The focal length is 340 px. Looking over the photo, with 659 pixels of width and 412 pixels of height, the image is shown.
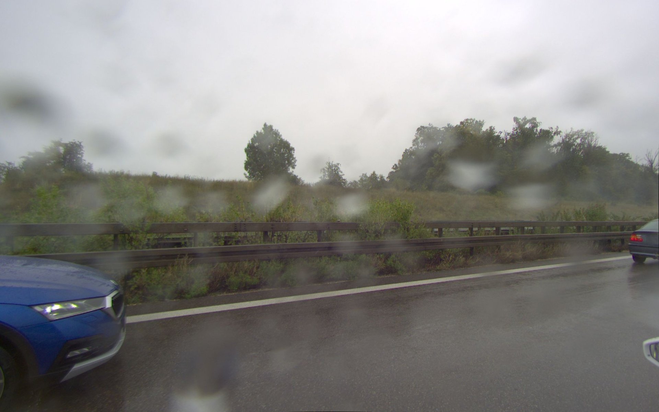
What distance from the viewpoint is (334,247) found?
7.64 metres

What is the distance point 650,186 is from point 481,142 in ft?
232

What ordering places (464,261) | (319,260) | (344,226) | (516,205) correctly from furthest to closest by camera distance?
(516,205) → (464,261) → (344,226) → (319,260)

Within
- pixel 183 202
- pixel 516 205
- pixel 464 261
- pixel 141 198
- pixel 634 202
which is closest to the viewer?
pixel 141 198

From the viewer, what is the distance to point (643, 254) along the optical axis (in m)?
9.99

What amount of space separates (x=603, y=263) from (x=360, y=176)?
3955cm

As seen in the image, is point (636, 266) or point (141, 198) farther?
point (636, 266)

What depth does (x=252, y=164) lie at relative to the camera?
52.1 metres

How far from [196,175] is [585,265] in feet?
115

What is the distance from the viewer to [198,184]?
35060 millimetres

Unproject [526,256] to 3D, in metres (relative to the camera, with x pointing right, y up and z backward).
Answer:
(6.30, -1.50, -10.94)

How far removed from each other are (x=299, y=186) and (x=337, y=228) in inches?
1324

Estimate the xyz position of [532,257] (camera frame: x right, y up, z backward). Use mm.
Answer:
(6440, -1511, -10876)

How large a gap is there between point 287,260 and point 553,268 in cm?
715

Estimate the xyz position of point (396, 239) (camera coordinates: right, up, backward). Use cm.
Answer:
(160, -75, -844)

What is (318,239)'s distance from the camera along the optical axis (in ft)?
25.4

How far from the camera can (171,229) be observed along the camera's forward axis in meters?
6.07

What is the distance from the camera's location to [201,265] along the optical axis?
6.49 metres

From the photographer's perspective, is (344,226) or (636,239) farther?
(636,239)

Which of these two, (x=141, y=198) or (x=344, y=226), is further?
(x=344, y=226)

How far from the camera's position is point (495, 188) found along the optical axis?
66.4 meters

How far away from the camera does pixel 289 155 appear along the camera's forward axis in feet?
190

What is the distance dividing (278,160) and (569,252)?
4484cm
